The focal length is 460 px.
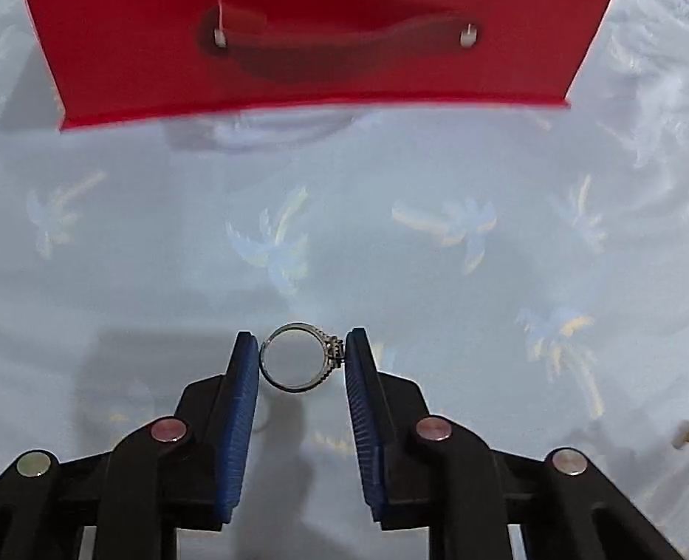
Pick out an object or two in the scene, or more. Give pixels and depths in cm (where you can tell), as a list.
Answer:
- red open-topped box (314, 49): 17.8 cm
- silver ring (297, 357)

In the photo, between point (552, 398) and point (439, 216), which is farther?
point (439, 216)

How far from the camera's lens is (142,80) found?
7.84 inches

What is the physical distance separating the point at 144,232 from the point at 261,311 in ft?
0.211

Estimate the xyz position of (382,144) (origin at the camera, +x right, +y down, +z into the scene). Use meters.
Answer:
(0.021, -0.069, 0.227)

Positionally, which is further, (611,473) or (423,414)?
(611,473)

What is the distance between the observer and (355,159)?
219 mm

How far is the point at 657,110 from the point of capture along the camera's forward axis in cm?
28.9

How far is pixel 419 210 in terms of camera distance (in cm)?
20.7

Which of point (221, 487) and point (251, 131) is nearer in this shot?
point (221, 487)

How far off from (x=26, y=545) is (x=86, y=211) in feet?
0.563

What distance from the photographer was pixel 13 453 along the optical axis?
12.7 cm

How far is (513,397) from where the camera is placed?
6.56 inches

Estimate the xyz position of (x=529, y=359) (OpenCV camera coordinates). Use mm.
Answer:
(76, 34, 176)

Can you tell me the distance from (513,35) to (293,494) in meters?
0.249

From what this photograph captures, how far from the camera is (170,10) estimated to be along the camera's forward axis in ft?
0.553

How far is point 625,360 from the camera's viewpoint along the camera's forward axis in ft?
0.589

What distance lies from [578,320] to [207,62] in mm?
216
